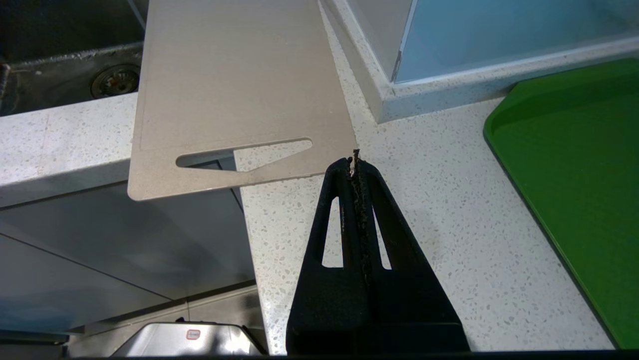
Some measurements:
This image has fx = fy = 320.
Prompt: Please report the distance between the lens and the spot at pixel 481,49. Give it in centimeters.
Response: ~33.2 centimetres

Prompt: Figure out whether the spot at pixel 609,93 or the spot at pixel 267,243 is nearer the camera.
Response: The spot at pixel 267,243

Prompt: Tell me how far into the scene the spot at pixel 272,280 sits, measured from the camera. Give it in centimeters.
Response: ~28.9 centimetres

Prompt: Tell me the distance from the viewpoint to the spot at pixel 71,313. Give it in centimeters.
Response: ~85.8 centimetres

